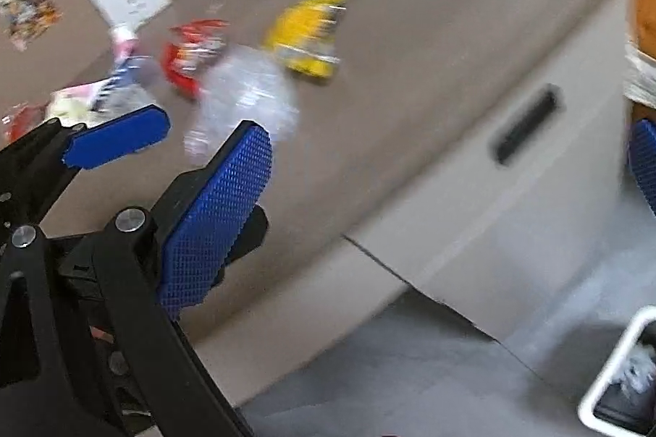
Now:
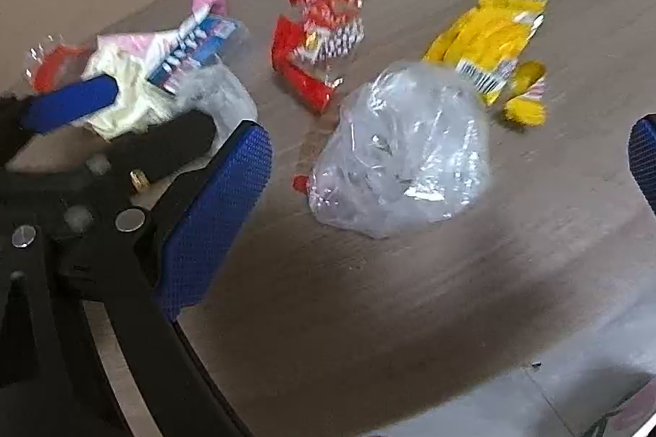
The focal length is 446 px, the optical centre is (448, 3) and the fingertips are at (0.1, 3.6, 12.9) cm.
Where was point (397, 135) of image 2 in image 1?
[228, 97]
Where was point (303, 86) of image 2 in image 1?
[186, 85]
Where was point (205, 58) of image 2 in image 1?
[125, 84]
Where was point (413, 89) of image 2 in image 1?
[236, 66]
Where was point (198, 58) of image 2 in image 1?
[121, 86]
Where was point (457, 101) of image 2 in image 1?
[270, 69]
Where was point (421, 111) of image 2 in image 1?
[243, 79]
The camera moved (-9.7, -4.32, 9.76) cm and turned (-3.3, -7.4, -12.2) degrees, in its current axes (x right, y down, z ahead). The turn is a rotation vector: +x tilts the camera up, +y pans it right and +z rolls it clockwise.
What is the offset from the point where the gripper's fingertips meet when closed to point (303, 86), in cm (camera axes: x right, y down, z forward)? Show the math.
In image 1: (186, 85)
Lens distortion: large, but it mostly cancels out here
With the camera's turn undone = (186, 85) rotated by (3.3, 7.4, 12.2) degrees = (251, 7)
Parallax in y = 7 - 86 = -79 px
Pixels from centre = 7 - 3 = 4 px
Depth = (focal length · move down - pixels from centre · move ahead) / parallax = (446 · (-4.32) - 4 · 9.76) / (-79) = (-1926.72 - 39.04) / (-79) = -1965.76 / (-79) = 24.9 cm
Right of the camera ≈ -8.5 cm
Down from the camera ≈ 4.9 cm
Offset = (right, down, depth) - fingertips = (-8.5, 4.9, 24.9) - (0.1, 3.6, 12.9) = (-8.6, 1.3, 12.0) cm
Between the fingers? no
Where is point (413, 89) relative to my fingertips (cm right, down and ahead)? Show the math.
In image 1: (236, 66)
Lens distortion: too large to triangulate
Depth ≈ 20.5 cm
Right of the camera = (x - centre x) · depth / focal length = (413 - 448) · 20.5 / 446 = -1.6 cm
Down from the camera = (y - centre y) · depth / focal length = (89 - 3) · 20.5 / 446 = 4.0 cm
Offset = (right, down, depth) - fingertips = (-1.6, 4.0, 20.5) - (0.1, 3.6, 12.9) = (-1.7, 0.4, 7.6) cm
Between the fingers? no
